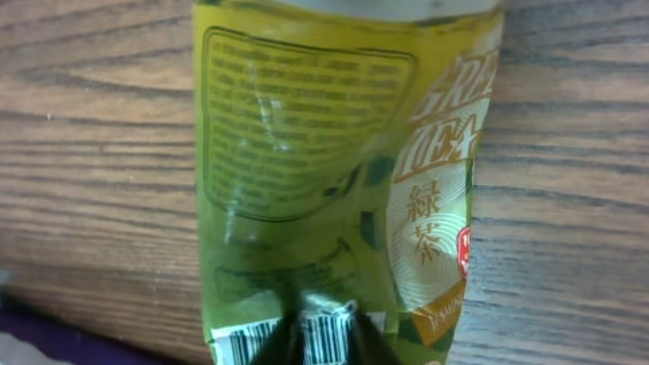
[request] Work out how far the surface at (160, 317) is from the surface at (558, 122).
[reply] 0.151 m
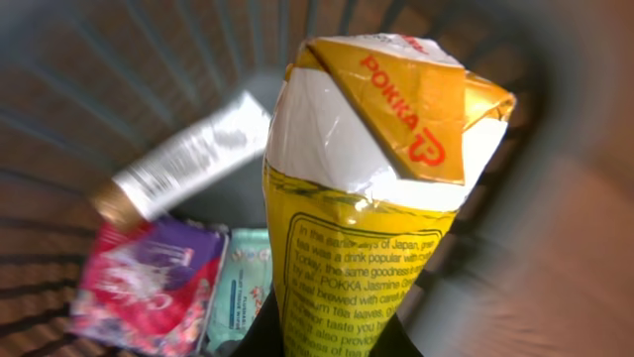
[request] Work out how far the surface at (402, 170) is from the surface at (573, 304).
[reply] 0.533 m
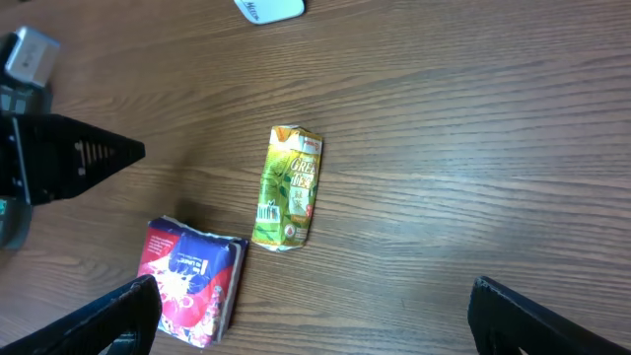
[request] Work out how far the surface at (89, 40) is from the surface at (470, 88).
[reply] 0.690 m
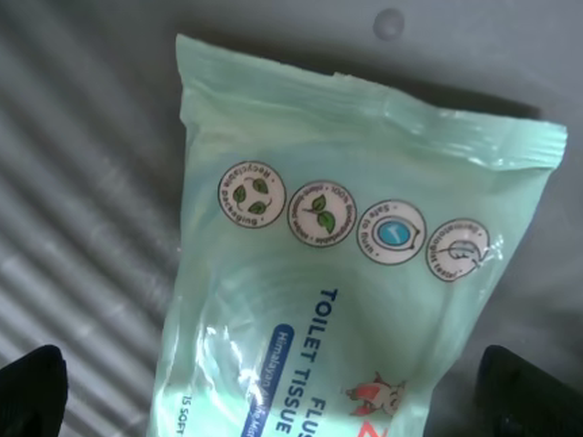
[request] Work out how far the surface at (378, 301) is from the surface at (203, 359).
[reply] 0.045 m
